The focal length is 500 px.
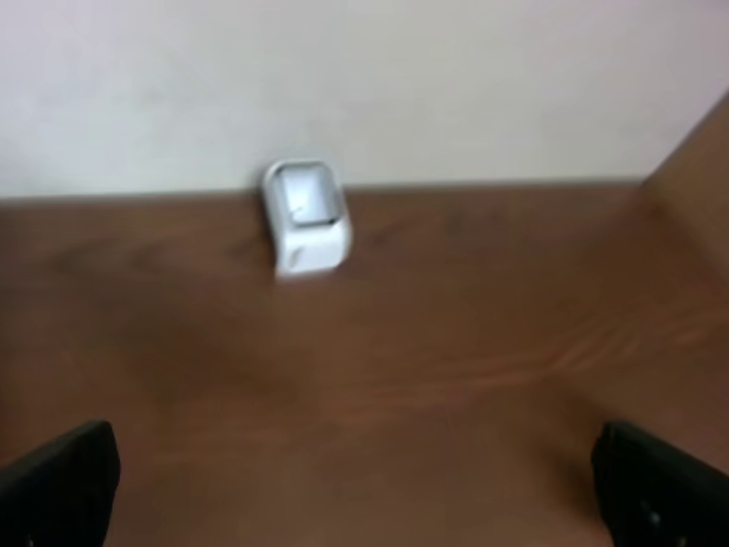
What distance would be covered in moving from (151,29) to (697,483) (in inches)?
21.35

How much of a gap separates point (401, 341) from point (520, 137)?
0.40m

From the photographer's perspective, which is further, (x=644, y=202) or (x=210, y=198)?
(x=644, y=202)

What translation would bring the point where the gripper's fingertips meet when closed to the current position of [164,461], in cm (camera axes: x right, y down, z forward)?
(-18.4, 14.2, 36.1)

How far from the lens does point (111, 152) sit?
0.56 metres

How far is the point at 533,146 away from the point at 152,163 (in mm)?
592

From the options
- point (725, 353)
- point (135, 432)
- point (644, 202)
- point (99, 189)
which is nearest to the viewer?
point (135, 432)

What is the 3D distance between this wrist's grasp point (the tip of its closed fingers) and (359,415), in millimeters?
467

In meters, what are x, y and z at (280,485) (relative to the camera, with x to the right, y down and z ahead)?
(-0.082, 0.206, 0.476)

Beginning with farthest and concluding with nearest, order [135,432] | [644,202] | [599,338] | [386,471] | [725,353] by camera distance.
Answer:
[644,202], [725,353], [599,338], [386,471], [135,432]

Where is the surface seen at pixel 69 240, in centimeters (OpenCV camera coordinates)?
(-34.6, -3.8, 56.5)

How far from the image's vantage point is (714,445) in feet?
2.23

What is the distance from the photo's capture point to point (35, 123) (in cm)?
50.2

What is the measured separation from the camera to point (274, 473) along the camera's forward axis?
481 mm

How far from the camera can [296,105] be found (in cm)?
59.8

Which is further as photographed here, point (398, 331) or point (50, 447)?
point (398, 331)

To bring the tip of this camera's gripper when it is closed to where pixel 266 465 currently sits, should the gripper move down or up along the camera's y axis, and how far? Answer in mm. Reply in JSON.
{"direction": "down", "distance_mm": 156}

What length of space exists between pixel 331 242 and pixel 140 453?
30.8 cm

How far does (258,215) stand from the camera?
2.231ft

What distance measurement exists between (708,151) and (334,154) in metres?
0.74

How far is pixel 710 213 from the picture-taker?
95.0 centimetres

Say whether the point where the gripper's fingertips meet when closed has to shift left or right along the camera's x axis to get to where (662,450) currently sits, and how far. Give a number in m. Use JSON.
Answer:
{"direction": "right", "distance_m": 0.050}

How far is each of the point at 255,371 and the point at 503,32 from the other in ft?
1.67

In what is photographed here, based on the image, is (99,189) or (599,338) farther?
(599,338)

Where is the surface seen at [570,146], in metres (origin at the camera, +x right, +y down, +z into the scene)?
(0.356, -0.219, 0.861)

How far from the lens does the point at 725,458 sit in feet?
2.20

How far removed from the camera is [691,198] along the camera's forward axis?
38.58 inches
